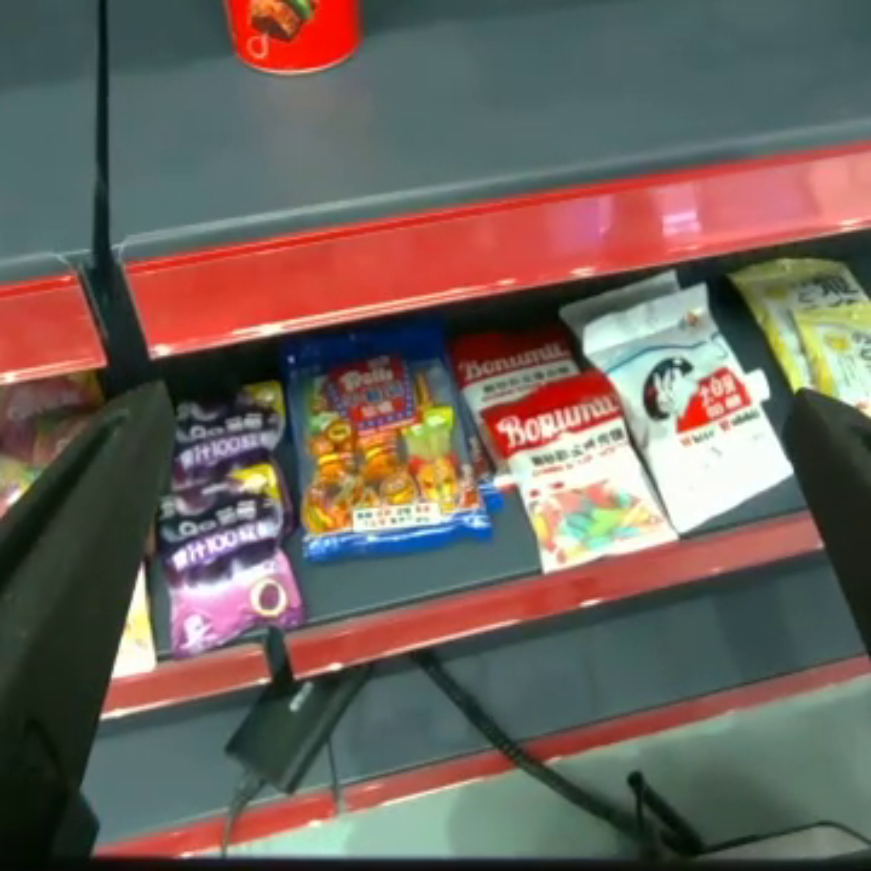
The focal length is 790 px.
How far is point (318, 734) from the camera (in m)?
0.981
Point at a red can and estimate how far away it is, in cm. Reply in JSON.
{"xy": [277, 39], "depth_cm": 38.3}
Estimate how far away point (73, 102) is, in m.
0.387
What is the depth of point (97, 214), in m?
0.338
